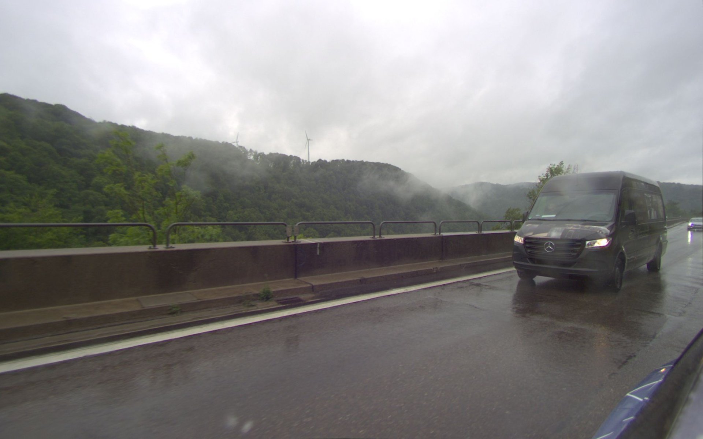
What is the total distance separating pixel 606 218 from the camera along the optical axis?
7405mm

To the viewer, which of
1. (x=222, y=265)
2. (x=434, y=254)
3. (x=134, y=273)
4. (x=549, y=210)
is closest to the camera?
(x=134, y=273)

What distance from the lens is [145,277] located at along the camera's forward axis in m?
5.69

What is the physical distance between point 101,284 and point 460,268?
8.24 meters

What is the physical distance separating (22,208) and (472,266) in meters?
35.1

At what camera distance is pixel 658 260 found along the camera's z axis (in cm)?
1005

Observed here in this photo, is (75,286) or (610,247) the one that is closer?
(75,286)

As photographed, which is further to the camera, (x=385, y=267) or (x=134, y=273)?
(x=385, y=267)

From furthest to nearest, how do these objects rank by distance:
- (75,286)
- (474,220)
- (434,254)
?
(474,220) → (434,254) → (75,286)

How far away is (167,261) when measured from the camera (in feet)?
19.3

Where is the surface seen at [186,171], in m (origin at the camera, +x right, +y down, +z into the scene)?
(-4.65, -1.21, 10.52)

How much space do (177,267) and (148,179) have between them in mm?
6572

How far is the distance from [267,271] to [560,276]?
19.3ft

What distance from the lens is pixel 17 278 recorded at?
472 centimetres

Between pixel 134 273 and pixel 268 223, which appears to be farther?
pixel 268 223

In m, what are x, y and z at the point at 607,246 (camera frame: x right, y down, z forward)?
(5.13, 0.59, 7.14)

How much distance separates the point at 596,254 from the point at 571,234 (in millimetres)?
554

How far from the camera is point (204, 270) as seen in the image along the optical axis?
627 cm

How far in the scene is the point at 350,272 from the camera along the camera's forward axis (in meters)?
8.19

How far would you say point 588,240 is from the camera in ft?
23.7

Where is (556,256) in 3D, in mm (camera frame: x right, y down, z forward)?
(4325, 817, 7484)

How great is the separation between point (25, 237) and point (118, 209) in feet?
71.7

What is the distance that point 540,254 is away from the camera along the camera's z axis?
7724 millimetres
